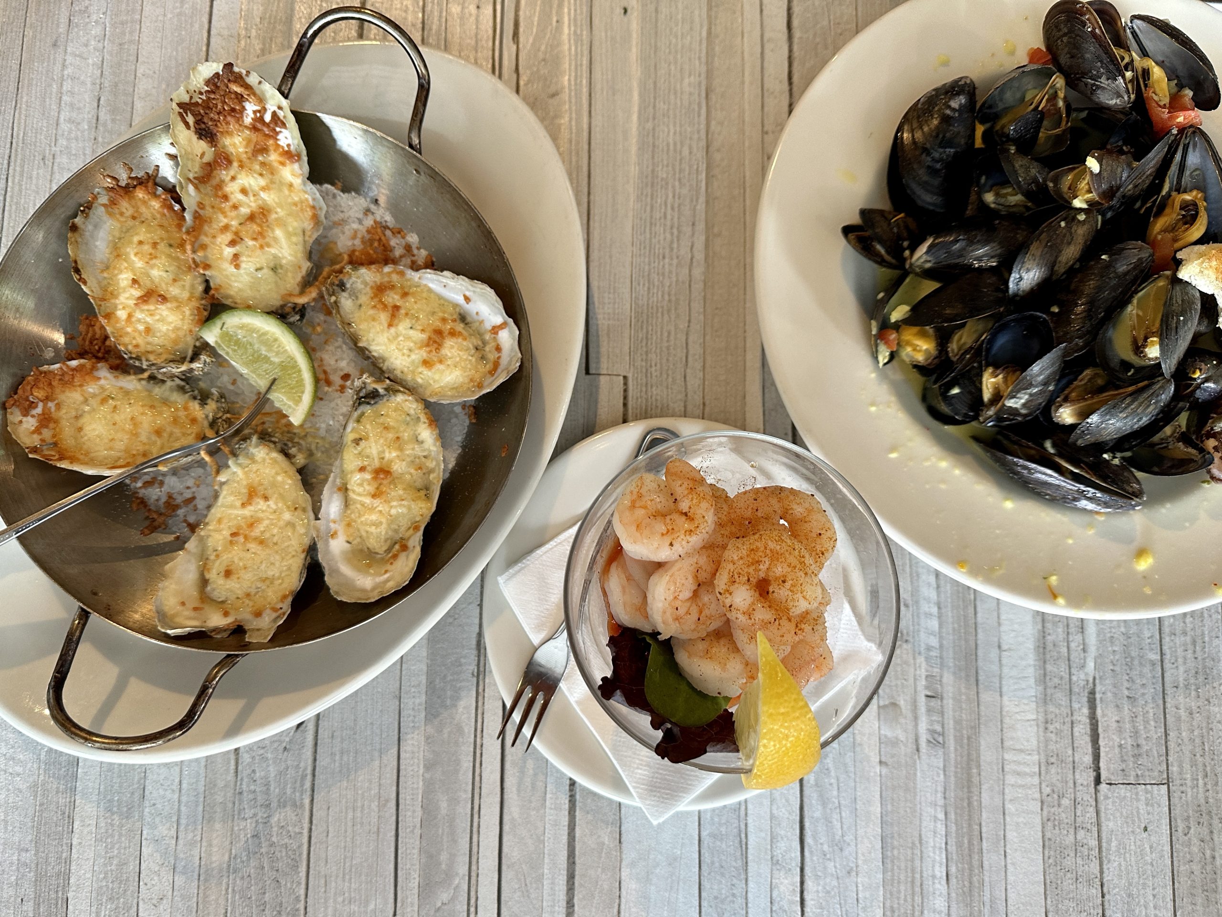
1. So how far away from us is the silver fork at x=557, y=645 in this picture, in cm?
Looks like 38.1 cm.
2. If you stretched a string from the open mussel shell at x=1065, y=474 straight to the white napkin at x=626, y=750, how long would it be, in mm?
That's roughly 210 mm.
